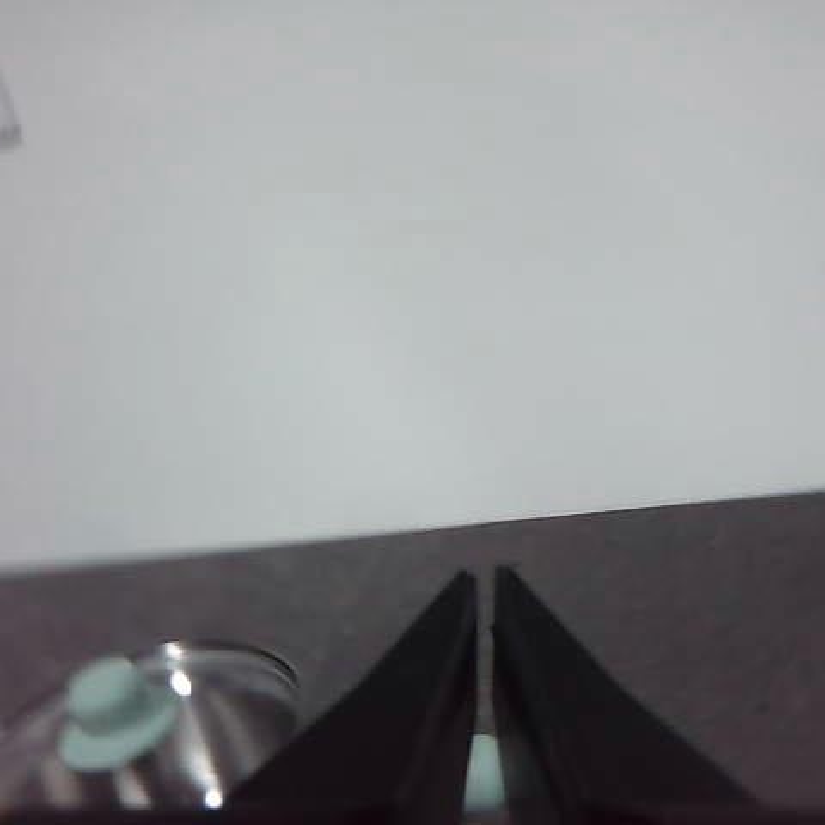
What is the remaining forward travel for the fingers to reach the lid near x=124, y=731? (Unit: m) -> 0.154 meters
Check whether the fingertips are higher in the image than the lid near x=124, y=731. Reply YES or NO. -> YES
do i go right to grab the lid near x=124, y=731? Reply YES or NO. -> NO
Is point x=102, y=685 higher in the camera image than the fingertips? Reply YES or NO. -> NO
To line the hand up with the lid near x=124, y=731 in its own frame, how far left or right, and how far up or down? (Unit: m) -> 0.151 meters to the left, then 0.174 meters down
